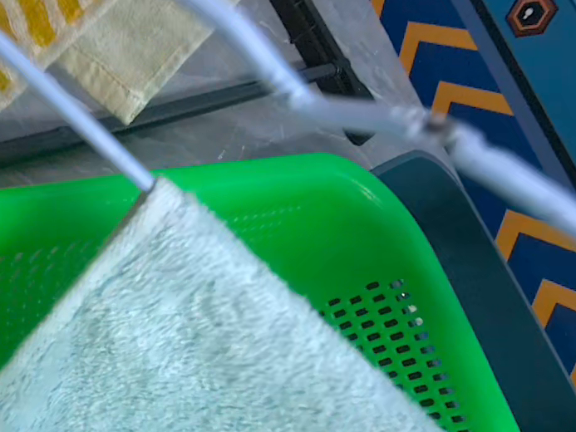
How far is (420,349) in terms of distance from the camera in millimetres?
341

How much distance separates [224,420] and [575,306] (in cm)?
66.1

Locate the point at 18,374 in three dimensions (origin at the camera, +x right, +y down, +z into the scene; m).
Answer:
(-0.073, 0.040, 0.137)

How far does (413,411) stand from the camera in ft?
0.589

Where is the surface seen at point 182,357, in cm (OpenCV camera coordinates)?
(-2.9, 3.7, 15.1)

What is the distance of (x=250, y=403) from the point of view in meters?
0.163

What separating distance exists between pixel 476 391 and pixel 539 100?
1.611 ft

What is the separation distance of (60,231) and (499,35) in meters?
0.685

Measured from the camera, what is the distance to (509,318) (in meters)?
0.510

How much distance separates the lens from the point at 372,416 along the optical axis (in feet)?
0.563

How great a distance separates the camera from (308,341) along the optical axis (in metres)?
0.157

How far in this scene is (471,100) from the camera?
783mm

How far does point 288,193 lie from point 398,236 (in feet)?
0.267

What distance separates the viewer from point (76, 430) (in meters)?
0.157

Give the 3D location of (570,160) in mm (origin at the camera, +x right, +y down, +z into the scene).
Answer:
(287, -51, 734)

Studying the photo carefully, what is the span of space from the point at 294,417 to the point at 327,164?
161mm

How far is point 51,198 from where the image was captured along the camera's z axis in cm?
17.0
